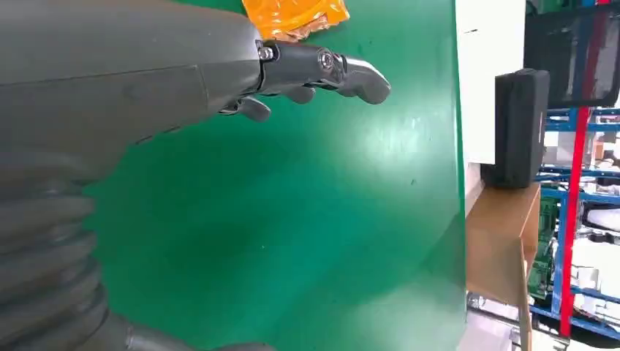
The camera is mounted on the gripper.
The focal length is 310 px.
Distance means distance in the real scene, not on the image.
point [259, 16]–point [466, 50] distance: 0.49 m.
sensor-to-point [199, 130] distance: 0.23 m.
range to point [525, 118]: 0.69 m.
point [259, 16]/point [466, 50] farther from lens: Point [466, 50].
